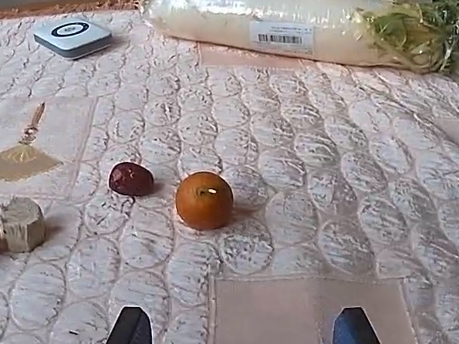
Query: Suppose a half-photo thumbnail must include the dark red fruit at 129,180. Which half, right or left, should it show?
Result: left
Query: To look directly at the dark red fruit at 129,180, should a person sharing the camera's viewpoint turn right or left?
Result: left
